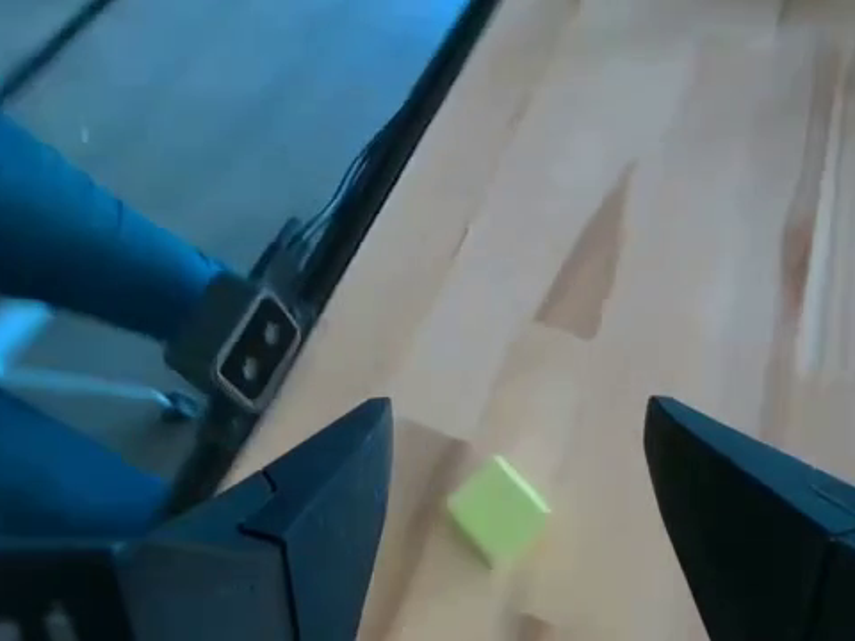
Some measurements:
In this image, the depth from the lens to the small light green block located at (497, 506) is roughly 22.1cm.
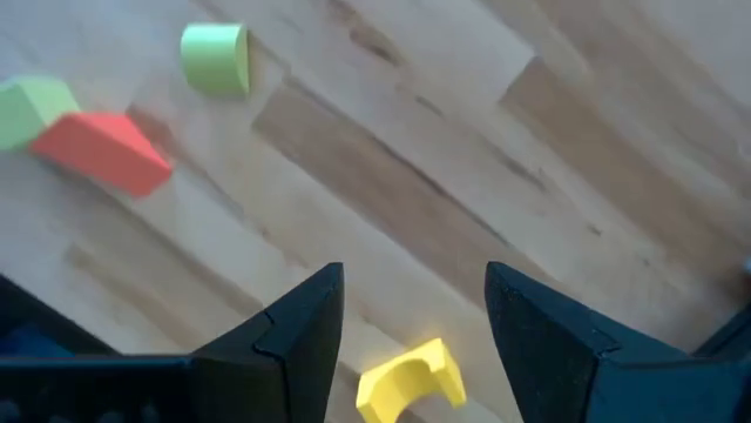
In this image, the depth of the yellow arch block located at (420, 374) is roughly 24.5cm.
